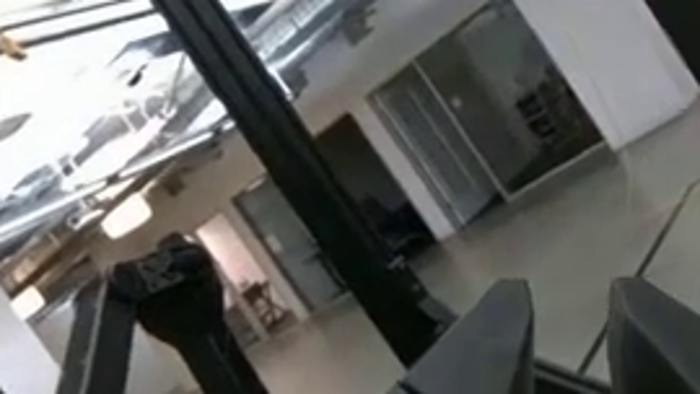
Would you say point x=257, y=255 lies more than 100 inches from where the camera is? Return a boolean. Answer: true
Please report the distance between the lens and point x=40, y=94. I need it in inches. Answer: 198.7 inches
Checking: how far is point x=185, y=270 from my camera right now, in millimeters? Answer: 806 millimeters
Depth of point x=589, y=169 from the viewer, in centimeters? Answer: 538.5 centimeters
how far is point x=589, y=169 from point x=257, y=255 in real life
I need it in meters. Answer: 2.180 meters
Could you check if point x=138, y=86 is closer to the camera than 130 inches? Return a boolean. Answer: false
